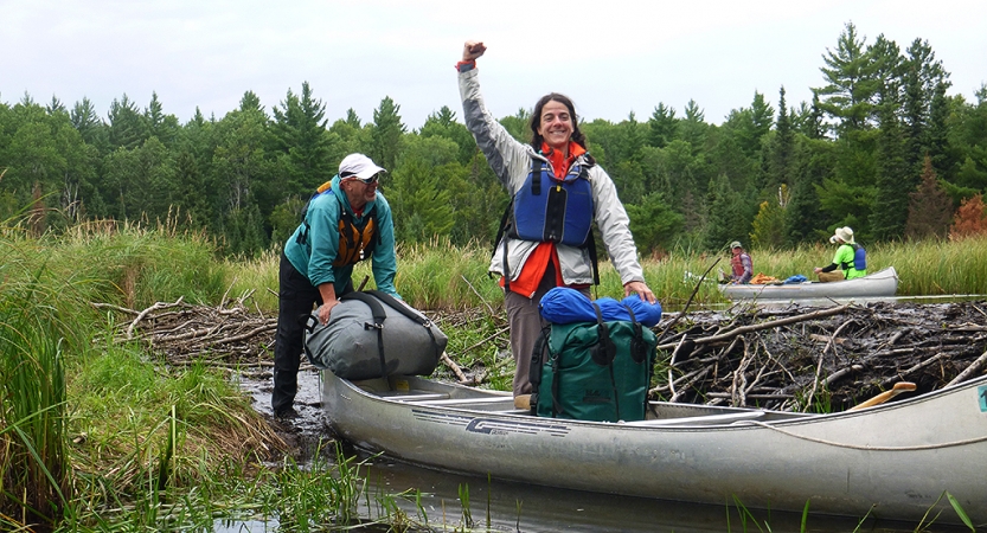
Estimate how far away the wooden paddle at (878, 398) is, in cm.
425.4
